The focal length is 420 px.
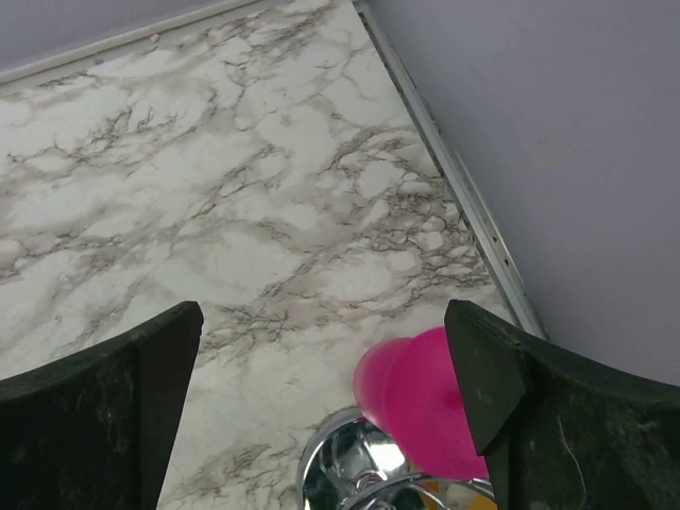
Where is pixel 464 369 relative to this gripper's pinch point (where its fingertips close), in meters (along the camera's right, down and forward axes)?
(0.045, 0.017, -0.019)

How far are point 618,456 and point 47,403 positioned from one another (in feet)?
0.299

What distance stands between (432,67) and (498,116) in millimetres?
131

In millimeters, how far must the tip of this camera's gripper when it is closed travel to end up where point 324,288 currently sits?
314

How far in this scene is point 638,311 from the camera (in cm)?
35.6

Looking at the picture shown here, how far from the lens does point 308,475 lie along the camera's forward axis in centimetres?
40.4

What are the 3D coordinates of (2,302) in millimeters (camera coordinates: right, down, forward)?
(-365, 49, 445)

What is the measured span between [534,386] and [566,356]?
13mm

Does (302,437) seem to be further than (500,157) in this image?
No

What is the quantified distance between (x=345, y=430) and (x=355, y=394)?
0.135ft

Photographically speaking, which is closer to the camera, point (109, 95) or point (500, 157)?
point (500, 157)

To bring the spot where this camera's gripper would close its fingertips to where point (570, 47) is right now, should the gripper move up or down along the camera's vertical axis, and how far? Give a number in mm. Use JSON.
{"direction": "up", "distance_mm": 180}

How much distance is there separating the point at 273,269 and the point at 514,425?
1.277 feet

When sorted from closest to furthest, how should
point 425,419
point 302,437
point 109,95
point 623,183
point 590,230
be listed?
point 425,419 < point 623,183 < point 590,230 < point 302,437 < point 109,95

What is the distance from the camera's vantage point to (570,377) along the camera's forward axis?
0.252 ft

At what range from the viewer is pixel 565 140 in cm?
36.1

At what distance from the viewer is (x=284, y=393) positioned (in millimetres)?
437

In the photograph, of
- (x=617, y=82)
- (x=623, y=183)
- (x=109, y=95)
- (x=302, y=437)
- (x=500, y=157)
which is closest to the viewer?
(x=617, y=82)

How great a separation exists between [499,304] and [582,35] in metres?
0.270

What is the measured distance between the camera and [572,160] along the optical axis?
36.3 centimetres

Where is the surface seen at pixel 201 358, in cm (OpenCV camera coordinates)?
(-14.9, 10.7, 44.1)

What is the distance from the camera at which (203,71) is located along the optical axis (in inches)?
20.30

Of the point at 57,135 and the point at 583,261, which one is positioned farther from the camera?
the point at 57,135

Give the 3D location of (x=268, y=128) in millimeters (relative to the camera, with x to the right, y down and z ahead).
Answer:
(-89, -155, 502)

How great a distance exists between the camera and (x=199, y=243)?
46.8cm

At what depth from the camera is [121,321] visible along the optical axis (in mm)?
446

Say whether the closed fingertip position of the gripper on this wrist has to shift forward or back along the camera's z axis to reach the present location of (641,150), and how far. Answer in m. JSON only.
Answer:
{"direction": "forward", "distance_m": 0.146}
